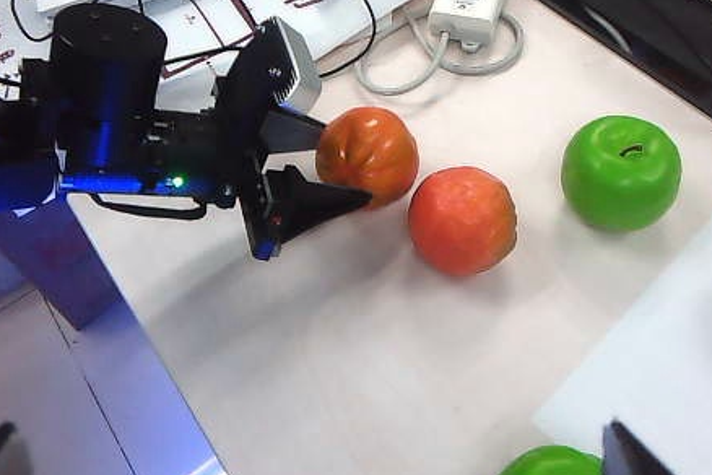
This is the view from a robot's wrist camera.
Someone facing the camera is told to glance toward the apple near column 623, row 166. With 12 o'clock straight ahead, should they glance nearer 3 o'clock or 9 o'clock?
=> 9 o'clock.
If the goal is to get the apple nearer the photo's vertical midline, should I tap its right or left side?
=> Right.
